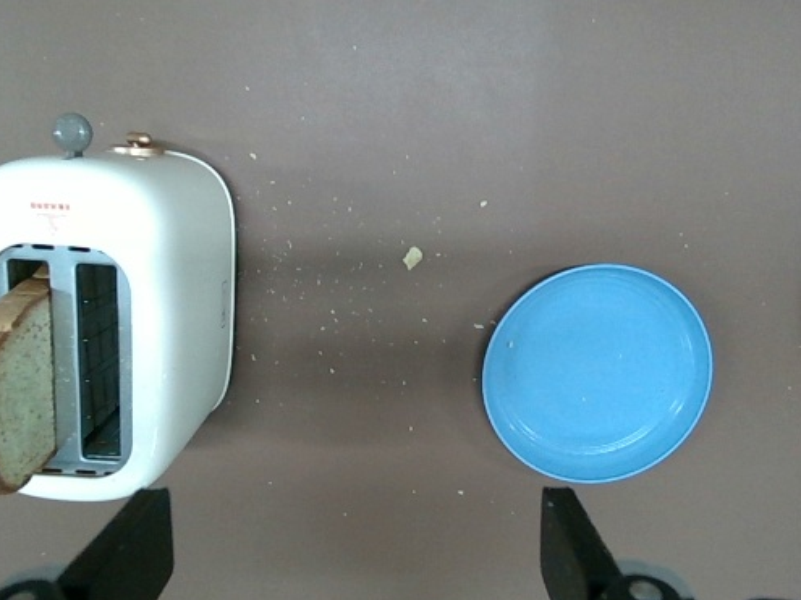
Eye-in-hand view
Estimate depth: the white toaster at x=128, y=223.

Approx. 368 mm.

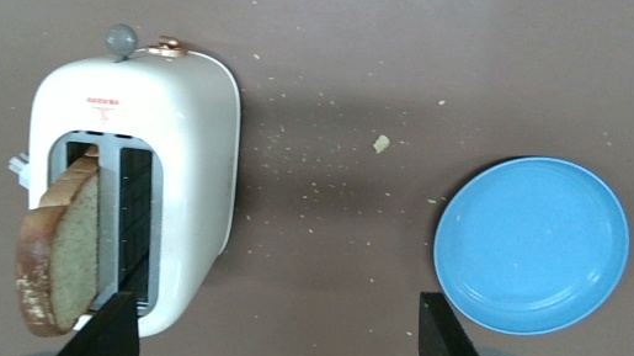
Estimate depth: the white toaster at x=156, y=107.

Approx. 341 mm.

